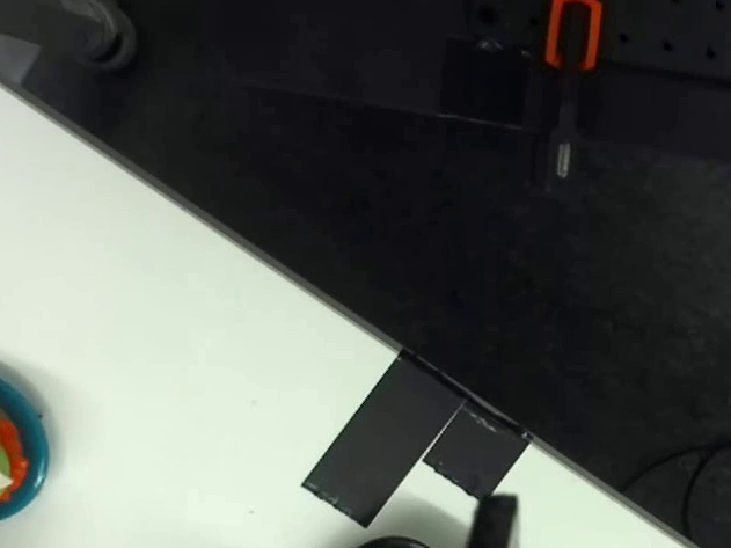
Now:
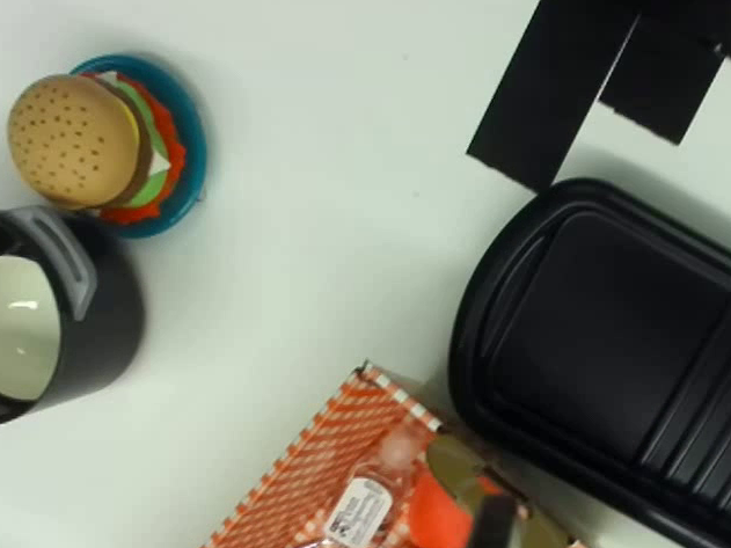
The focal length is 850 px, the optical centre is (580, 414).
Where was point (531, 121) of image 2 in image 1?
[361, 468]
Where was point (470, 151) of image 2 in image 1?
[305, 484]
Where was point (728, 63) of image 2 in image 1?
[531, 447]
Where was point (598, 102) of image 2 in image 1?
[421, 462]
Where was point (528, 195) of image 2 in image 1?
[354, 528]
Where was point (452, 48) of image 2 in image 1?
[298, 402]
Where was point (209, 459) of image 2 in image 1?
out of view
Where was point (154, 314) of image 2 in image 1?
out of view
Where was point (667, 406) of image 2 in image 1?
out of view
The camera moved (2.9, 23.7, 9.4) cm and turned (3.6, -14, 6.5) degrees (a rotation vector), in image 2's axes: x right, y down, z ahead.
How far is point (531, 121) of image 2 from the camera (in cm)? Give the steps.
In image 1: (361, 468)
Lens distortion: small
Without the rotation = (361, 468) rotated by (-3.6, 14, -6.5) degrees = (583, 532)
Disparity in y = 532 - 121 = 411 px
Pixels from centre = 532 - 414 = 118 px
Depth = (focal length · move down - pixels from centre · move ahead) / disparity = (850 · 23.7 - 118 · 9.4) / 411 = (20145 - 1109.2) / 411 = 19035.8 / 411 = 46.3 cm
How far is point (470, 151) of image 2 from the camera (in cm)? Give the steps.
In image 1: (305, 484)
Lens distortion: small
Without the rotation = (305, 484) rotated by (-3.6, 14, -6.5) degrees = (532, 552)
Disparity in y = 552 - 151 = 401 px
Pixels from centre = 552 - 414 = 138 px
Depth = (focal length · move down - pixels from centre · move ahead) / disparity = (850 · 23.7 - 138 · 9.4) / 401 = (20145 - 1297.2) / 401 = 18847.8 / 401 = 47.0 cm
